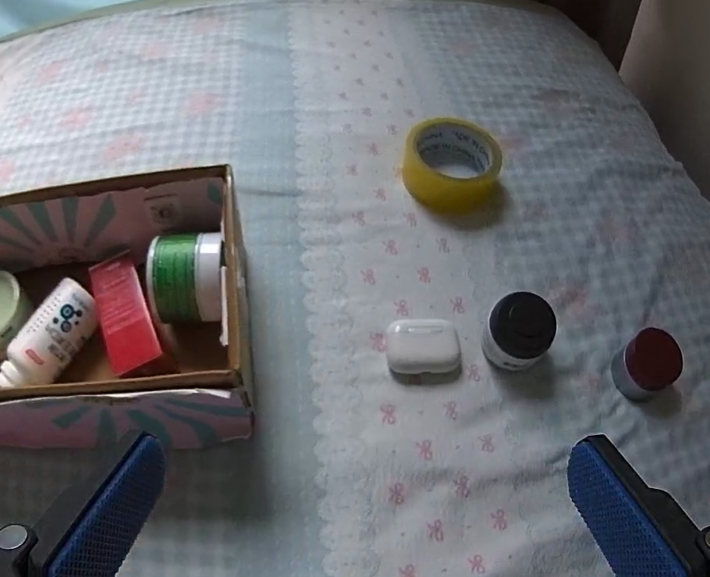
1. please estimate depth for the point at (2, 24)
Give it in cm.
About 80.1cm.
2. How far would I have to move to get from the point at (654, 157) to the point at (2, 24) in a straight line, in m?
Best guess: 1.375m.
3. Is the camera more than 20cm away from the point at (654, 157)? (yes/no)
yes
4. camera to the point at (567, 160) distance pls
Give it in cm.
That's 50.2cm.
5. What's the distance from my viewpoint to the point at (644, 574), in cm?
It's roughly 6.7cm from the lens.
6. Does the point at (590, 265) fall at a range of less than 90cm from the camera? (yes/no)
yes
